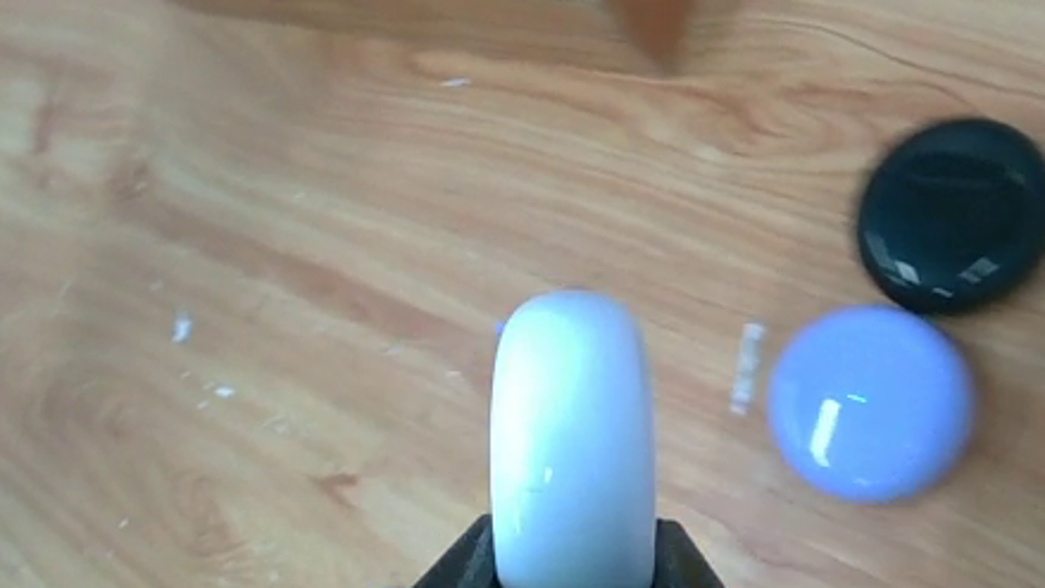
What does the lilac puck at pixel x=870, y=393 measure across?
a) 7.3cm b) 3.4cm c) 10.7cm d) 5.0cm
d
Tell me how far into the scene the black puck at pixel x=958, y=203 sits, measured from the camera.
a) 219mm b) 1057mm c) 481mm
a
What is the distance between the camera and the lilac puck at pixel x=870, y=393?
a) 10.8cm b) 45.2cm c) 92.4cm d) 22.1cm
d
